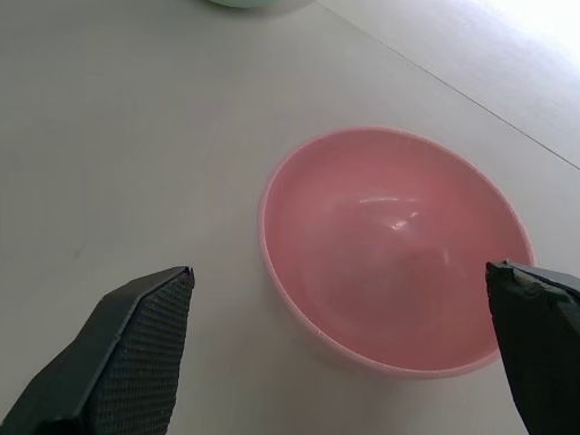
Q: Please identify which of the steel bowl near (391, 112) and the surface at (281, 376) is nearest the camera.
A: can't see any steel bowl
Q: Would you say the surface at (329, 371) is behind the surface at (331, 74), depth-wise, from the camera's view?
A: no
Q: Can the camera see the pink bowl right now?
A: yes
